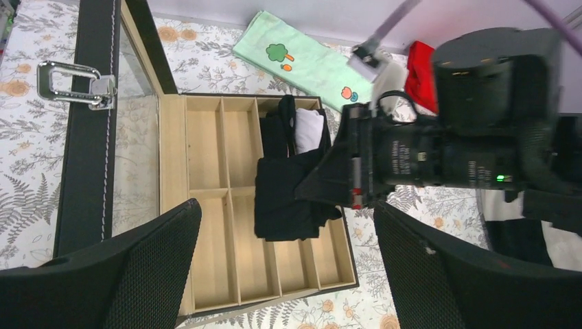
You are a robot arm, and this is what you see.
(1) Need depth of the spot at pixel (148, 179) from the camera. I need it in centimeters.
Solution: 42
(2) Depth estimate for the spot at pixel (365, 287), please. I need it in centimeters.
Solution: 50
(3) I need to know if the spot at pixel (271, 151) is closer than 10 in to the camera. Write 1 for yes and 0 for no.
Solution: 0
